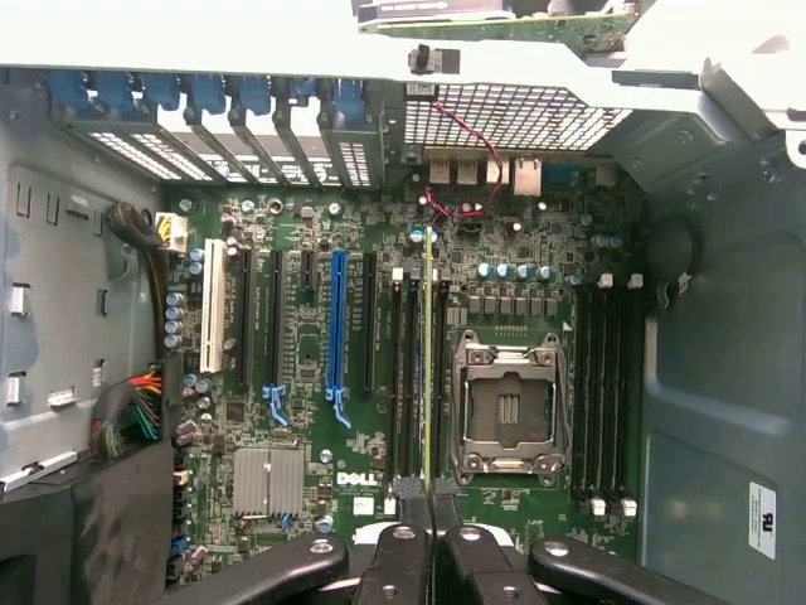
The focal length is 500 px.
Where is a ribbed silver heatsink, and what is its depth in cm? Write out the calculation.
Location: (268, 482)
Opposite edges: (233, 480), (303, 482)
Span in pixels = √((303 - 233)² + (482 - 480)²) = 70 px
True span ≈ 4.5 cm
Distance = focal length · true span / span in pixels = 500 · 4.5 / 70 = 32.1 cm
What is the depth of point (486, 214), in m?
0.34
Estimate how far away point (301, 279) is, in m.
0.32
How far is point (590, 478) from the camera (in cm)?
32.9
